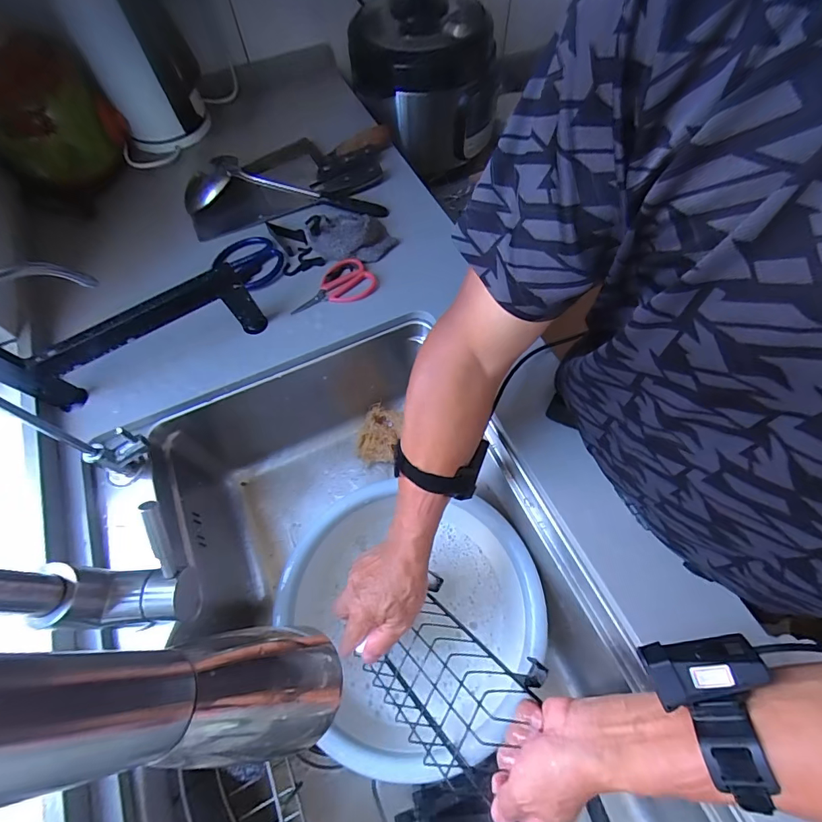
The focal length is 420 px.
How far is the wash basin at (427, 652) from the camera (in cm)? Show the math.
Edges: (395, 480), (395, 783)
Actual span across the line of sight ≈ 39.0 cm
Apparent span = 783 - 480 = 303 px
Depth = focal length * actual span / apparent span = 420 * 39.0 / 303 = 54.1 cm
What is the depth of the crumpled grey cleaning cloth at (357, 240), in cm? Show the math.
Edges: (306, 236), (398, 240)
Actual span across the line of sight ≈ 13.6 cm
Apparent span = sqrt((398 - 306)^2 + (240 - 236)^2) = 92 px
Depth = focal length * actual span / apparent span = 420 * 13.6 / 92 = 62.1 cm
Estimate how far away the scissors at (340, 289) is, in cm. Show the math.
Edges: (296, 308), (374, 291)
Actual span across the line of sight ≈ 11.4 cm
Apparent span = sqrt((374 - 296)^2 + (308 - 291)^2) = 80 px
Depth = focal length * actual span / apparent span = 420 * 11.4 / 80 = 59.9 cm
